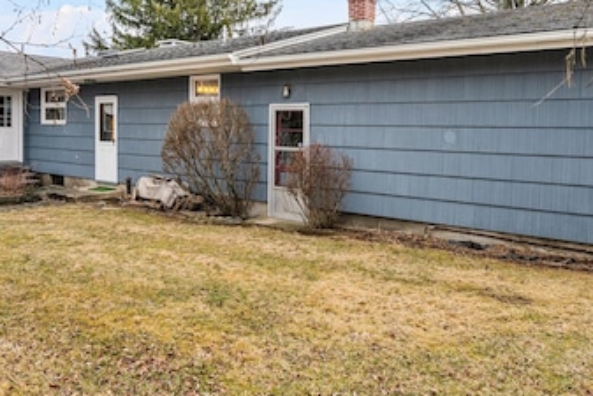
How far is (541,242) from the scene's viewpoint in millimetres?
7473

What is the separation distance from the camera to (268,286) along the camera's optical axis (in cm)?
591

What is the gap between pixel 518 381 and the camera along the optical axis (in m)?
3.83

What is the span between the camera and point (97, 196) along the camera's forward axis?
12252 millimetres

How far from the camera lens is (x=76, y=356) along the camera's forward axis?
412 centimetres

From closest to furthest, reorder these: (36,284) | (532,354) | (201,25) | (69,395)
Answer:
(69,395) < (532,354) < (36,284) < (201,25)

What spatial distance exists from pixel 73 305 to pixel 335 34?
24.2 feet

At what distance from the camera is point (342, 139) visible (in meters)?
9.04

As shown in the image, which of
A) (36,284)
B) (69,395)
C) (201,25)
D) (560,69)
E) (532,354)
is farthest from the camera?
(201,25)

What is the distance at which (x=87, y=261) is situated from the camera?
677cm

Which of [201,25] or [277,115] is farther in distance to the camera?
[201,25]

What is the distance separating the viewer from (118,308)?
510 centimetres

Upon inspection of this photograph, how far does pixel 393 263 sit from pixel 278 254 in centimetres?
142

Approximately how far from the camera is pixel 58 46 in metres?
2.33

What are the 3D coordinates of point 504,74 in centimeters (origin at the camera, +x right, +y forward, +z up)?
(268, 741, 161)

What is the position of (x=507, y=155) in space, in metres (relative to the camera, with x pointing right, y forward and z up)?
(2.72, 7.52, 0.57)

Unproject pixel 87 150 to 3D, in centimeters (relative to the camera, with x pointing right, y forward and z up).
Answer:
(-492, 1321, 113)

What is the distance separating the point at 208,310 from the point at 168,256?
2.21 meters

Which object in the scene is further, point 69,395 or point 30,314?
point 30,314

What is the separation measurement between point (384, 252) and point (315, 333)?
3117mm

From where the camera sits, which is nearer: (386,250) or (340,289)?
(340,289)

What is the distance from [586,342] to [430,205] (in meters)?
3.90

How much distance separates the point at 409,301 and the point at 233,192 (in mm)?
4935
